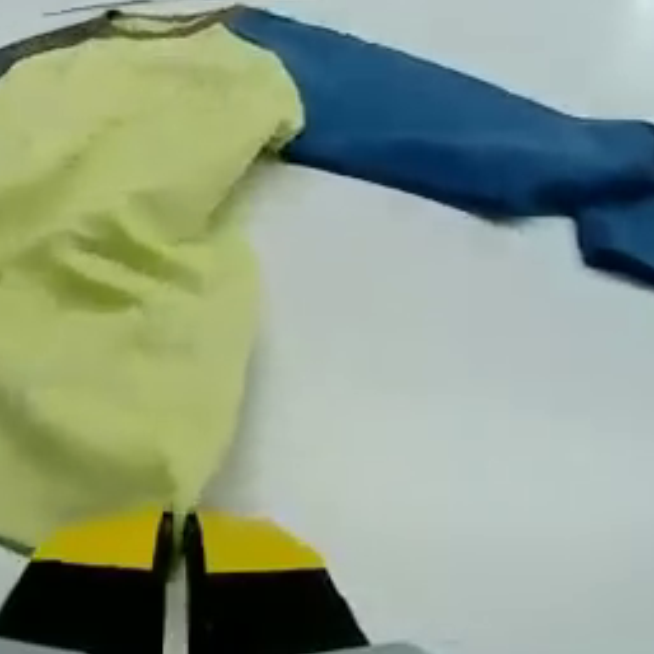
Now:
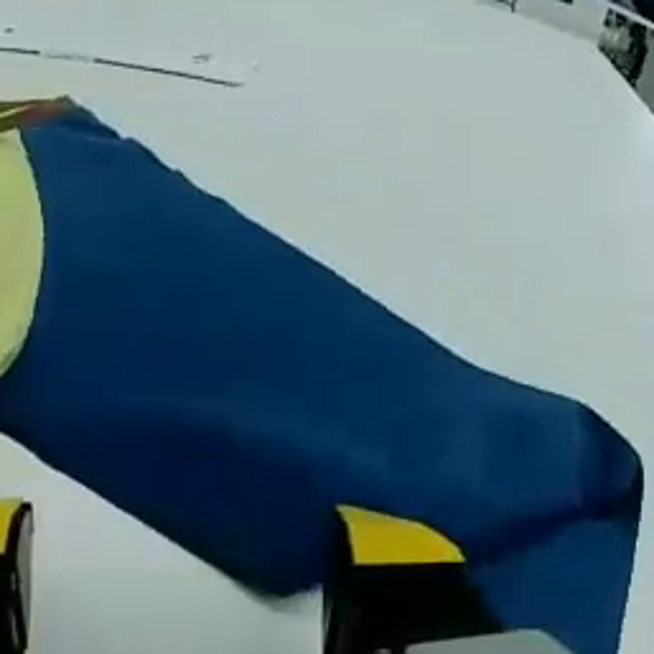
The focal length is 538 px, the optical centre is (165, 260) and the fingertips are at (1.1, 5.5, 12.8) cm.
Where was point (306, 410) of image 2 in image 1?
[489, 134]
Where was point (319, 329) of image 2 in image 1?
[475, 99]
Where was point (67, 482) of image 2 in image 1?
[356, 181]
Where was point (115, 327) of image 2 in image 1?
[359, 105]
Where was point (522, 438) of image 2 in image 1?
[613, 137]
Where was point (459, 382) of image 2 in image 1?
[565, 118]
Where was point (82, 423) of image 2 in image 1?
[359, 152]
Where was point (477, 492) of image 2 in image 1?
[597, 163]
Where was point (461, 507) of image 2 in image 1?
[594, 169]
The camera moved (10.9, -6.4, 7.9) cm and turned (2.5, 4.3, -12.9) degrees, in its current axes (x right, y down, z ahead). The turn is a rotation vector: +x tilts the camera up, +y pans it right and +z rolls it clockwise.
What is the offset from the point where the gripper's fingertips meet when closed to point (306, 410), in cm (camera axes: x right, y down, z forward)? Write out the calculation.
In image 1: (489, 134)
Lens distortion: too large to triangulate
Depth by eye ~ 16.5 cm
Right of the camera ~ 4.6 cm
Down from the camera ~ 4.9 cm
Offset = (right, down, depth) - fingertips = (4.6, 4.9, 16.5) - (1.1, 5.5, 12.8) = (3.5, -0.6, 3.7) cm
Would the fingertips close on that exact spot? no
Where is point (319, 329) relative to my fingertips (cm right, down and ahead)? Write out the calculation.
In image 1: (475, 99)
Lens distortion: too large to triangulate
Depth by eye ~ 19.3 cm
Right of the camera ~ 5.7 cm
Down from the camera ~ 2.6 cm
Offset = (right, down, depth) - fingertips = (5.7, 2.6, 19.3) - (1.1, 5.5, 12.8) = (4.6, -2.9, 6.5) cm
Would the fingertips close on that exact spot? no
